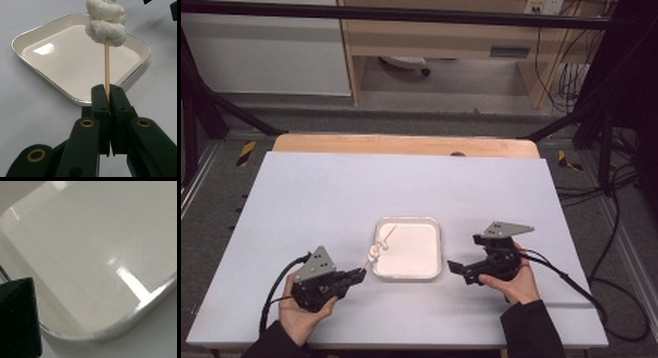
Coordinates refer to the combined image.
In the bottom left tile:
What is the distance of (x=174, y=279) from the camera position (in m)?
0.144

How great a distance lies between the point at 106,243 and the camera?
7.69 inches

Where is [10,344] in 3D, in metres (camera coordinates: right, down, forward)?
(-0.016, 0.017, 0.082)

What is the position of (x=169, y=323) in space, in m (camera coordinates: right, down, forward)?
(0.037, 0.025, 0.153)

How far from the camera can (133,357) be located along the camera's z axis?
0.495ft

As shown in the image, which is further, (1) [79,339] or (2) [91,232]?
(2) [91,232]

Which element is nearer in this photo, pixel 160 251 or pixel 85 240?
pixel 160 251

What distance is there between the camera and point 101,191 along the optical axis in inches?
8.86

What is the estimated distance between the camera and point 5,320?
0.268 ft

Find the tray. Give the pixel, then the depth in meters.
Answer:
(130, 208), 0.205 meters

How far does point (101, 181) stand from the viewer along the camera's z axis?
0.759 feet

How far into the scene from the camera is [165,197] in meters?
0.200

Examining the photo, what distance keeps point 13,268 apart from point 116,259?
6.2 cm

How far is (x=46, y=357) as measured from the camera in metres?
0.169

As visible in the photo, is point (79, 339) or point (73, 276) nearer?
point (79, 339)

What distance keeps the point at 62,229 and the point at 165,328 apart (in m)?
0.096

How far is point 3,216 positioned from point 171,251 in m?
0.123

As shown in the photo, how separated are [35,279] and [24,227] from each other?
46 millimetres
